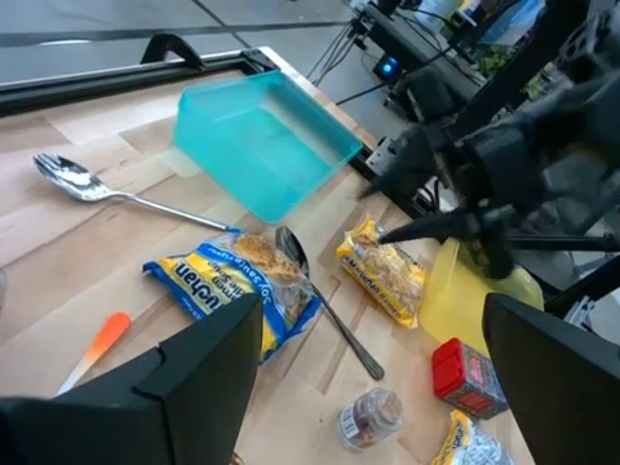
The small jar near (368, 420): still ahead of the fingertips after they advance 40 centimeters in the direction they face?
=> No
How far must I translate sideways so my jaws align with the packet near (380, 265)? Use centimetres.
=> 4.0 centimeters to the right
in the cam frame, jaws up or down toward the small jar near (368, 420)
=> Down
Along the direction of approach, how far does the packet near (380, 265) lie ahead of the tips? Use centimetres.
=> About 39.3 centimeters
